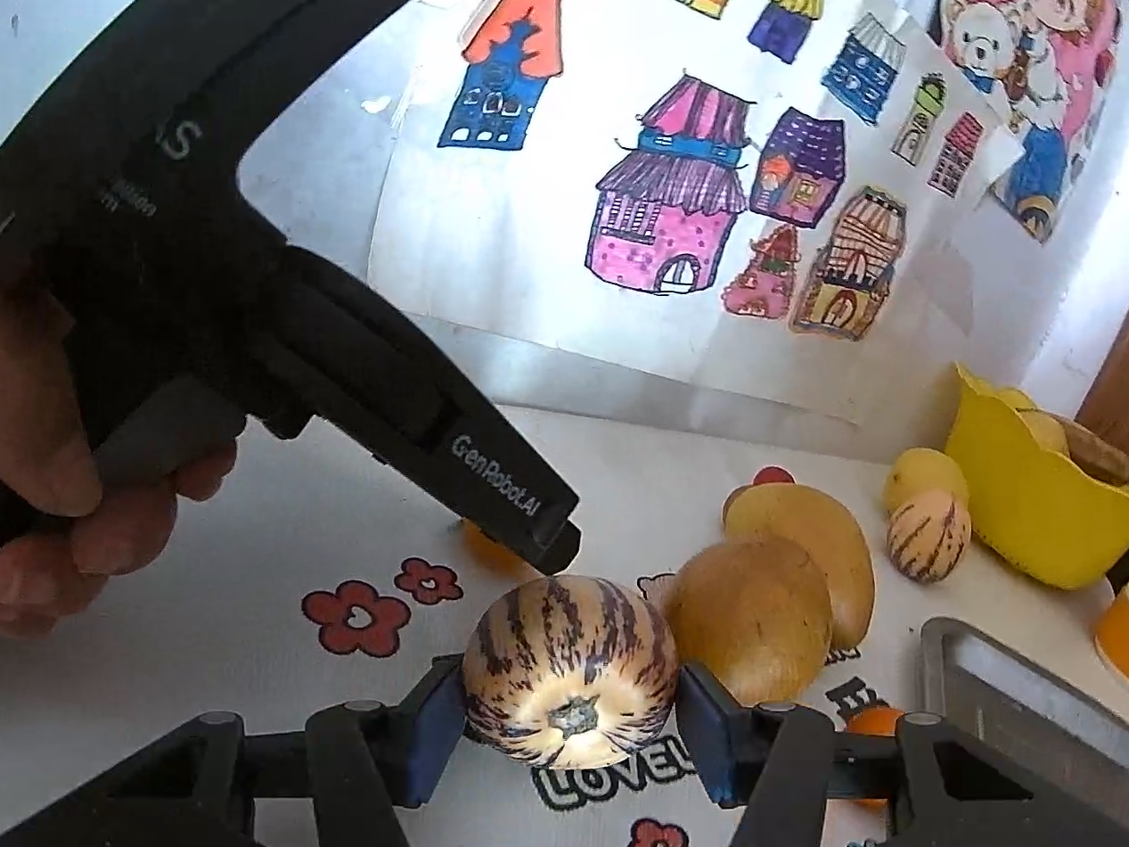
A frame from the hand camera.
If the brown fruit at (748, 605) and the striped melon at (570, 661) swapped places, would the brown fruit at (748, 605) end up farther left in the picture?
yes
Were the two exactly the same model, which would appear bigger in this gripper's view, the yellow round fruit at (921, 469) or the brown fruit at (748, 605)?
the brown fruit
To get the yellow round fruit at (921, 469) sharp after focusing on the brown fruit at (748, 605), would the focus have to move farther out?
yes
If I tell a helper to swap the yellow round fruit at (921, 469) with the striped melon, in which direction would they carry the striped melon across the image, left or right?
right
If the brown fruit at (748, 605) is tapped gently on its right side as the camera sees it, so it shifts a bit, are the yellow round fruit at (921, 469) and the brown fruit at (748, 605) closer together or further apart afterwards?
further apart
